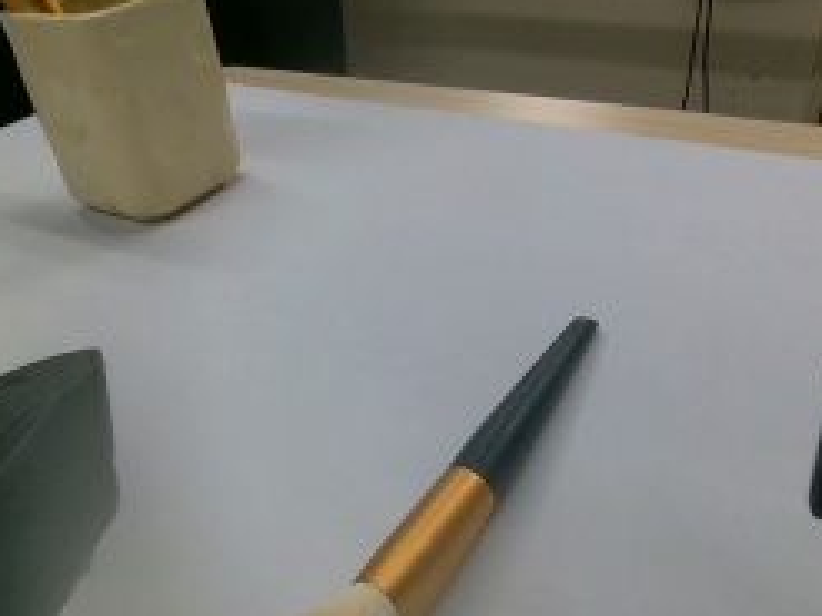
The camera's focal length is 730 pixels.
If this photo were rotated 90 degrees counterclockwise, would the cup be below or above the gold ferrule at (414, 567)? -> below
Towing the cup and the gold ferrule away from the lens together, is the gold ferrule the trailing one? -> yes
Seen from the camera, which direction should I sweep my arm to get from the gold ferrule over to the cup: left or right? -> left
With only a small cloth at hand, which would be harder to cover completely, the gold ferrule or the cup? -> the cup
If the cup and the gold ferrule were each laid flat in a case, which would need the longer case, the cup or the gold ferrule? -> the cup
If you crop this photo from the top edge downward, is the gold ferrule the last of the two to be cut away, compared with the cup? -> yes
